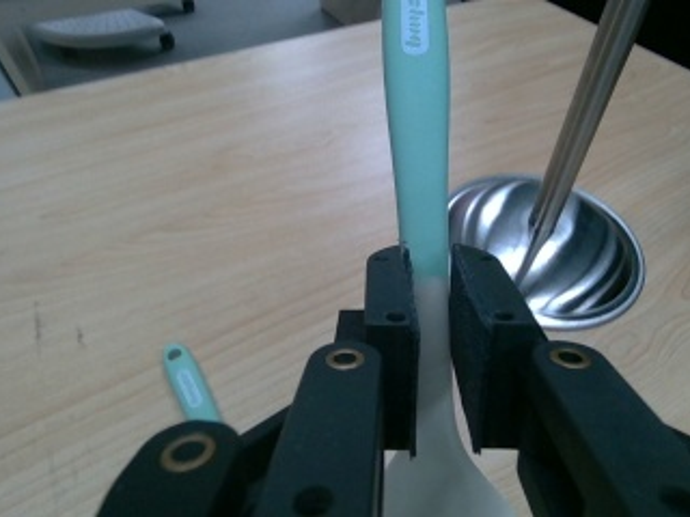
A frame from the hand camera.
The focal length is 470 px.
| the spot at pixel (594, 119) vs the spatula at (417, 117) nearer camera | The spatula at (417, 117). |
| camera-to-spot at pixel (594, 233) distance | 31.8 cm. |
| the spot at pixel (257, 369) depth estimate | 26.4 cm. |
| the spot at pixel (246, 141)/the spot at pixel (238, 322) farther from lens | The spot at pixel (246, 141). |
| the spot at pixel (197, 367) distance from viewpoint | 26.1 cm. |
| the spot at pixel (236, 145) depth from viewpoint | 40.3 cm. |
